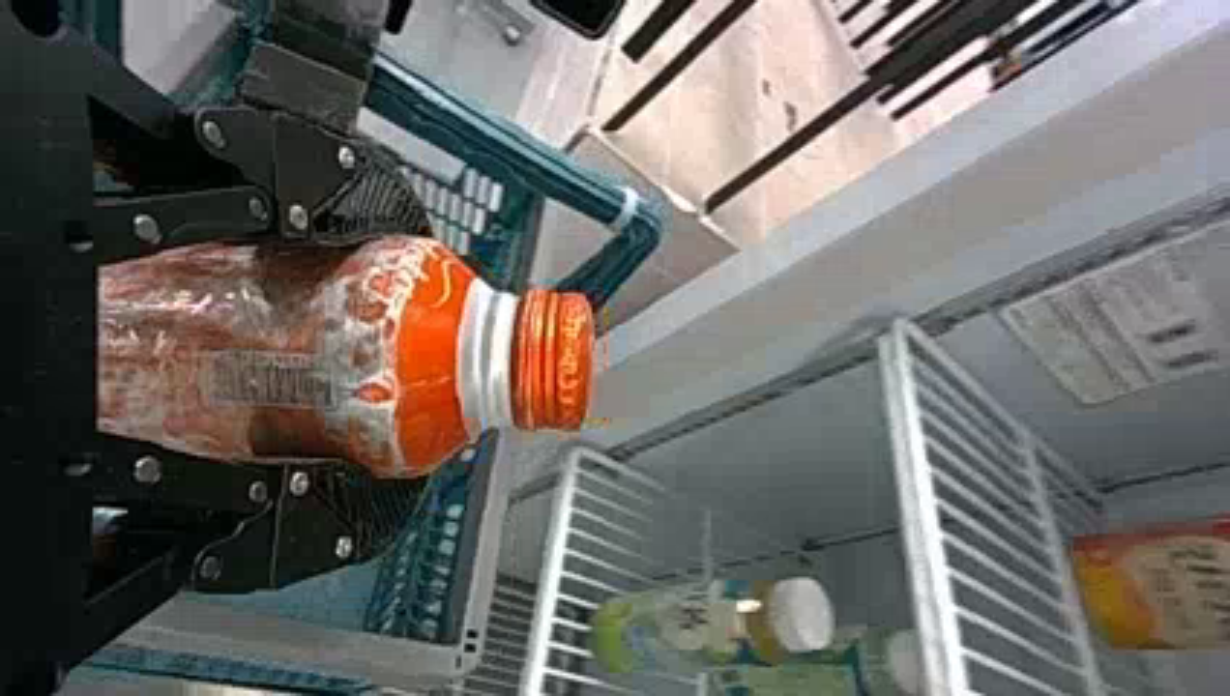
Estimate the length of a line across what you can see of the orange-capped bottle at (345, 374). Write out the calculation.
Actual span ≈ 4.8 cm
Opposite edges: (345, 247), (345, 459)
Span in pixels = 459 - 247 = 212 px
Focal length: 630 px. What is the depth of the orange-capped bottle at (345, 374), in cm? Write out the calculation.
Distance = focal length × actual span / span in pixels = 630 × 4.8 / 212 = 14.3 cm
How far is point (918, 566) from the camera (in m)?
0.278
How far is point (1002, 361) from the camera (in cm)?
39.2
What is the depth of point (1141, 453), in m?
0.460
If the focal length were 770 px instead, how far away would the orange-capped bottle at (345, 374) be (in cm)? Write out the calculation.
Distance = focal length × actual span / span in pixels = 770 × 4.8 / 212 = 17.4 cm
